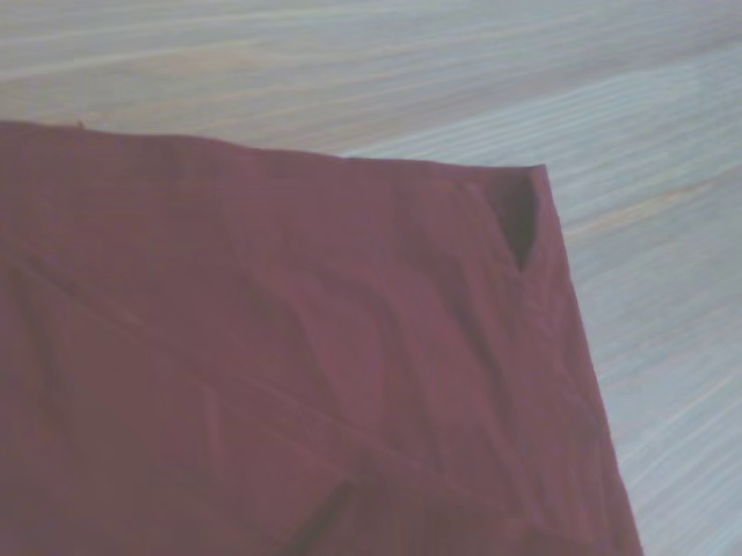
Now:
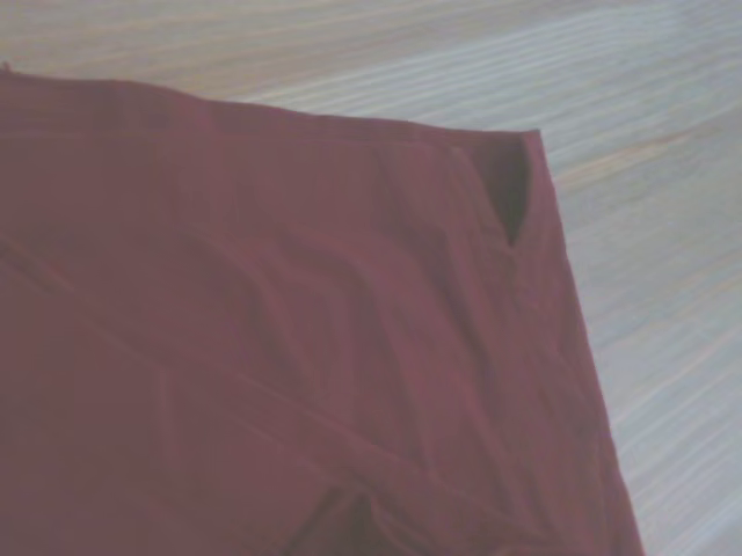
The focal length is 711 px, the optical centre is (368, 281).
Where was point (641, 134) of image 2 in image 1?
[669, 184]
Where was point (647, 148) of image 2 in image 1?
[674, 196]
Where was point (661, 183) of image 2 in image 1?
[686, 228]
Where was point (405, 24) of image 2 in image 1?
[467, 87]
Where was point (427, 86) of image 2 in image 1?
[486, 141]
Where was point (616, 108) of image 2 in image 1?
[647, 160]
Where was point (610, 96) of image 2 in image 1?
[642, 149]
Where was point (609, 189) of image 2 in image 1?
[641, 233]
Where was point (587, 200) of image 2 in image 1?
[622, 243]
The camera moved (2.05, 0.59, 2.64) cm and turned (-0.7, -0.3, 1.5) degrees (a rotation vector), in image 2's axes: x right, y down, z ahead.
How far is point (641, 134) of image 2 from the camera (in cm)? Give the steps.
In image 1: (669, 184)
Lens distortion: small
Without the rotation = (669, 184) rotated by (0.7, 0.3, -1.5) degrees = (671, 167)
Parallax in y = 167 - 134 = 33 px
Pixels from centre = 167 - 281 = -114 px
Depth = (focal length * move down - pixels from centre * move ahead) / parallax = (711 * 0.59 - (-114) * 2.64) / 33 = (419.49 - (-300.96)) / 33 = 720.45 / 33 = 21.8 cm
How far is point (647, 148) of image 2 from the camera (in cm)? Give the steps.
In image 1: (674, 196)
Lens distortion: small
Without the rotation = (674, 196) rotated by (0.7, 0.3, -1.5) degrees = (676, 179)
Parallax in y = 179 - 148 = 31 px
Pixels from centre = 179 - 281 = -102 px
Depth = (focal length * move down - pixels from centre * move ahead) / parallax = (711 * 0.59 - (-102) * 2.64) / 31 = (419.49 - (-269.28)) / 31 = 688.77 / 31 = 22.2 cm
